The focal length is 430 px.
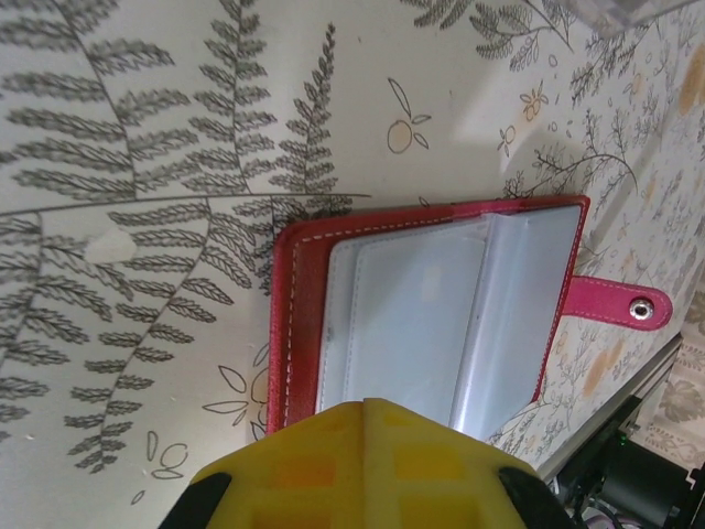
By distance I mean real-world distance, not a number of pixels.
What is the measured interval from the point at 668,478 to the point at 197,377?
426 mm

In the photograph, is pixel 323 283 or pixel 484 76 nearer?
pixel 323 283

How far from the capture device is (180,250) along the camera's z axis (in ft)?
0.252

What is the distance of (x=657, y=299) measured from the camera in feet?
0.646

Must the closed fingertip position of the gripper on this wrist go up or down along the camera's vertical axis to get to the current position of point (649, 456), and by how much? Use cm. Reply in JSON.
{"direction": "down", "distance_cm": 13.5}

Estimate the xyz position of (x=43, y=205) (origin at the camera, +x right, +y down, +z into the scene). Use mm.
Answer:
(-45, -9, 61)

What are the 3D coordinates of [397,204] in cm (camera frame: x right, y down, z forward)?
(1.1, -1.6, 11.2)

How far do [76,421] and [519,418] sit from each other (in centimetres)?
21.6

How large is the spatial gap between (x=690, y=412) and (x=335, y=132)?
76.0 cm

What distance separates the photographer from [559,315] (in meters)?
0.200

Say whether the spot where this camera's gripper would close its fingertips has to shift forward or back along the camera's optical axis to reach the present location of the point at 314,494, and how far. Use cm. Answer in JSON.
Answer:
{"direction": "back", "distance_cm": 3.5}

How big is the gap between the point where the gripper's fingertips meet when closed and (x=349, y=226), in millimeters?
43

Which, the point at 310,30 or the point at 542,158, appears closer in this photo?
the point at 310,30

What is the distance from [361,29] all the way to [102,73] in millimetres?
51

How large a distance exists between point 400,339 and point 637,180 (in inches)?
8.15

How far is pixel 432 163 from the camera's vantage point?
116 millimetres

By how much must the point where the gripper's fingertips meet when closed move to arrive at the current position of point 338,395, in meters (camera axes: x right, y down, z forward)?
(-0.006, -0.002, 0.012)

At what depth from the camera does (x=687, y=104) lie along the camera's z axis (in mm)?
265

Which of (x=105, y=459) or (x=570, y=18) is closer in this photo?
(x=105, y=459)

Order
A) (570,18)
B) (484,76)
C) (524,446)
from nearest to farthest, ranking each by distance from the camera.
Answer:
(484,76), (570,18), (524,446)

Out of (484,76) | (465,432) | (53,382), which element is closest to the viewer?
(53,382)

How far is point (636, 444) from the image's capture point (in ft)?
1.282

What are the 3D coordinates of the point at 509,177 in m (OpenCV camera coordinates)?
(0.052, -0.030, 0.146)

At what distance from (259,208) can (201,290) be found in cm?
1.9

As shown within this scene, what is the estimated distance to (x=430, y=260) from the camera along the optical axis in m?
0.116

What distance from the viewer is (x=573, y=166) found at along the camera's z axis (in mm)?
179

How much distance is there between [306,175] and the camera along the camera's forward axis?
0.090m
